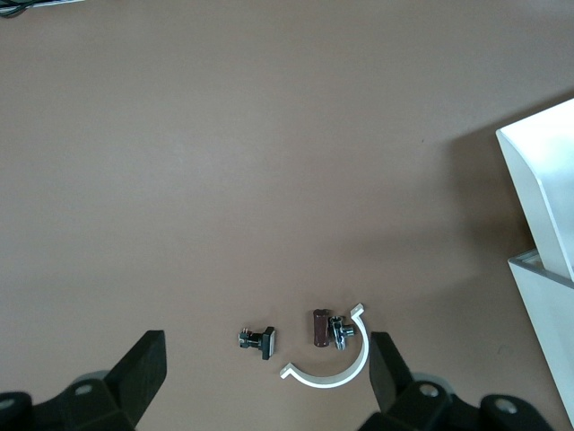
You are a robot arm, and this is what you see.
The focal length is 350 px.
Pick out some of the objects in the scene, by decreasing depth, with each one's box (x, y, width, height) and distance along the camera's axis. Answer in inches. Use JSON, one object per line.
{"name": "white curved plastic handle", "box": [280, 303, 89, 86], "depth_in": 25.2}
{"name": "white box", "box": [497, 100, 77, 327], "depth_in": 20.1}

